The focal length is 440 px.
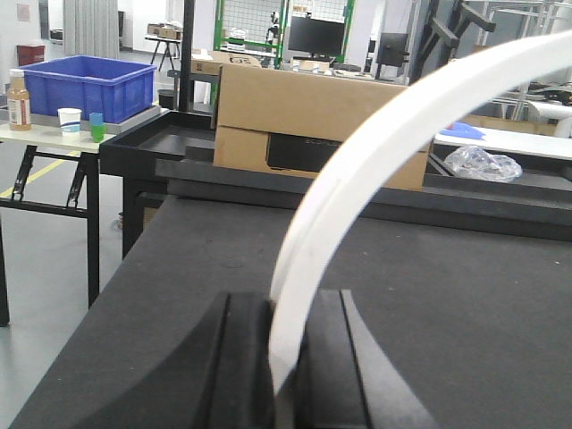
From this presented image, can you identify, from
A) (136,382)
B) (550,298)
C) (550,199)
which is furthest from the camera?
(550,199)

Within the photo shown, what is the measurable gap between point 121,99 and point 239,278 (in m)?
1.057

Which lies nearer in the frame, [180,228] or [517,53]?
[517,53]

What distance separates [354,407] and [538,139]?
2730mm

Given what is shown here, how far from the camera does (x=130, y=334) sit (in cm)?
54.6

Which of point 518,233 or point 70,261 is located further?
point 70,261

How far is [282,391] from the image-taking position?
3.40 inches

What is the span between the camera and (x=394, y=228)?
0.945 m

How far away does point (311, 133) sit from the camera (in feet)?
3.073

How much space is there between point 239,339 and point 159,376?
0.055 ft

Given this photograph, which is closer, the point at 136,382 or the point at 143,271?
the point at 136,382

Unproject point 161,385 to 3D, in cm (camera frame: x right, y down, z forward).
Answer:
(-1.9, 3.1, 7.2)

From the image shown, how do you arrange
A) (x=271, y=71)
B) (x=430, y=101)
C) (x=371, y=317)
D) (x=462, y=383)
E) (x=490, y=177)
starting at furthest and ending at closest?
(x=490, y=177)
(x=271, y=71)
(x=371, y=317)
(x=462, y=383)
(x=430, y=101)

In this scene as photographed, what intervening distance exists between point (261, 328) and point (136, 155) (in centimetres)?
129.3

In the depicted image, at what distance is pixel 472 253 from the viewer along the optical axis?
882 millimetres

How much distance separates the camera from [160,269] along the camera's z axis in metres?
0.690

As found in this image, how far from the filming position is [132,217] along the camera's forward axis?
146.8cm

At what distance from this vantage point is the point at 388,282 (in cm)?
73.1

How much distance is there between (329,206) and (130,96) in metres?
1.628

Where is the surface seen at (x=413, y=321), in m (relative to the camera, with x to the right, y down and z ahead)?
(0.195, 0.183, 0.641)

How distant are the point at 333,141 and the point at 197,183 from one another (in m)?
0.305

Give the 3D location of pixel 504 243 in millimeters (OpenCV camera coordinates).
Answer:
(479, 104, 944)

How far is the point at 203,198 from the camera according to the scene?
0.973m
